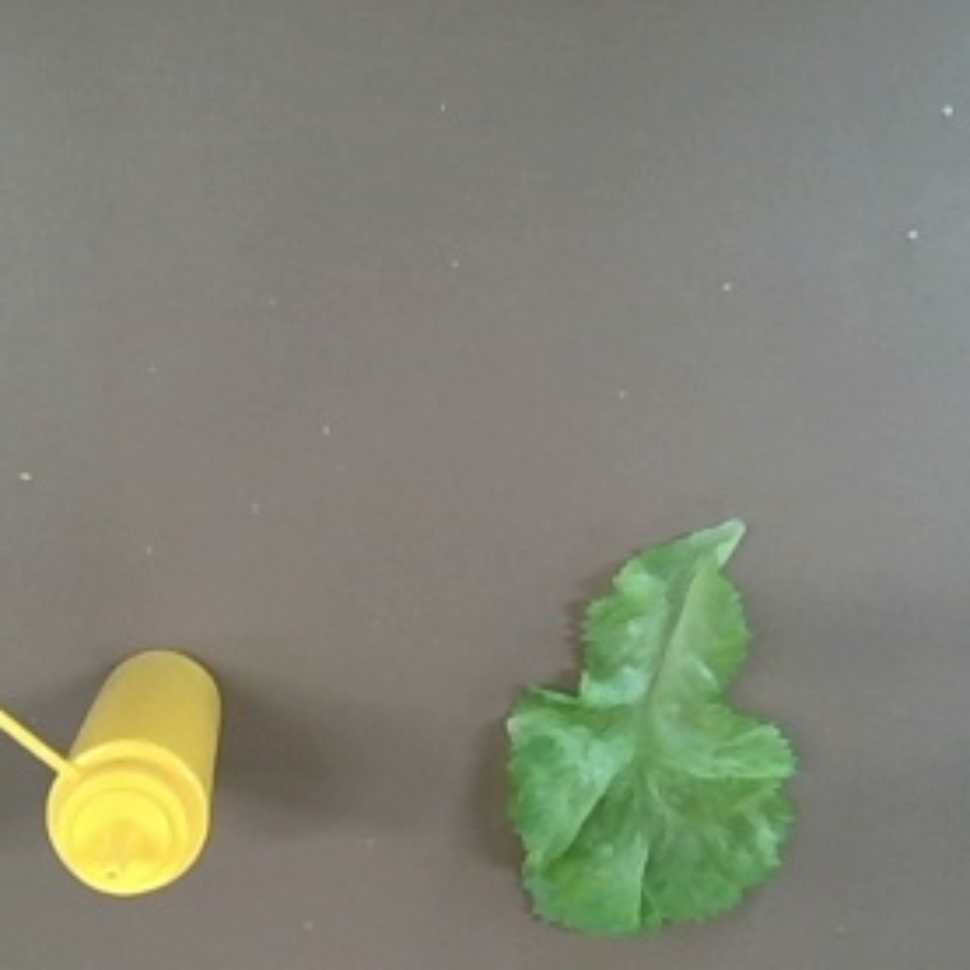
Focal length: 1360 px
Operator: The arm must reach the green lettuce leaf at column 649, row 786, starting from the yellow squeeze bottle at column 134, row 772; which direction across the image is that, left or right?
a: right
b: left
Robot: a: right
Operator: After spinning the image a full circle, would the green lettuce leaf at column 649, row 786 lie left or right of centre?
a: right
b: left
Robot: a: right
